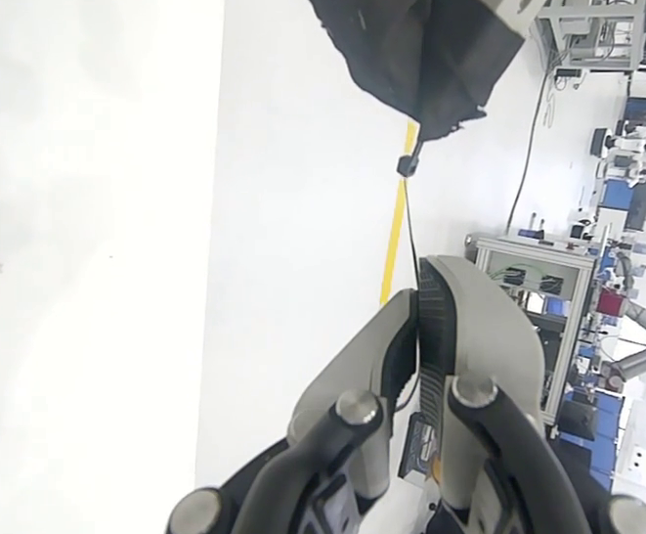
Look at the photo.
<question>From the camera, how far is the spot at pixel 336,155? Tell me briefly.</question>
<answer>It's about 179.4 cm away.</answer>
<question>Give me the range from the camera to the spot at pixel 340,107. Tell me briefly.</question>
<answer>I'd estimate 175.2 cm.</answer>
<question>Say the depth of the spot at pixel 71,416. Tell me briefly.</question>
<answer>Estimated at 44.6 cm.</answer>
